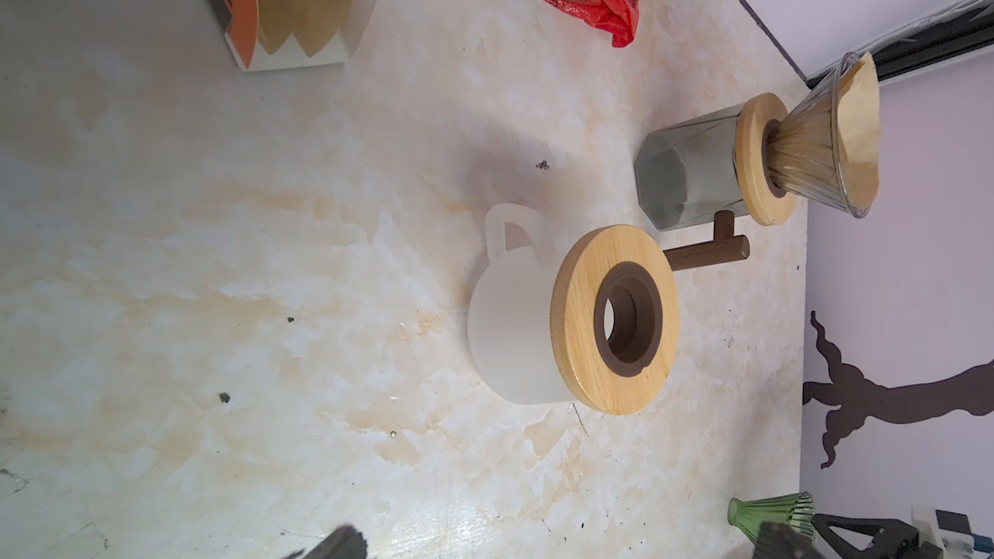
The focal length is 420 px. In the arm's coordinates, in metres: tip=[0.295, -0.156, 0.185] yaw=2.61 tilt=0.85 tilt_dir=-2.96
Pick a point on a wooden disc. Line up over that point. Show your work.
Wooden disc: at (615, 394)
Going straight down, the gripper lands at: (342, 428)
Gap right in the picture: about 0.113 m
Gap up in the picture: about 0.017 m
Picture right, in the arm's axes = (cos(yaw), sin(yaw)) = (cos(2.61), sin(2.61)) = (-0.862, 0.507)
Picture up, in the arm's axes = (-sin(yaw), cos(yaw)) = (-0.507, -0.862)
Move = gap right * picture right + gap up * picture up = 0.113 * (-0.862, 0.507) + 0.017 * (-0.507, -0.862) = (-0.106, 0.043) m
Target = tip + move = (0.295, -0.156) + (-0.106, 0.043) = (0.189, -0.113) m
Distance to move = sqrt((-0.106)^2 + 0.043^2) = 0.114 m
Lined up before moving (within 0.02 m)? 0.114 >= 0.02, so no
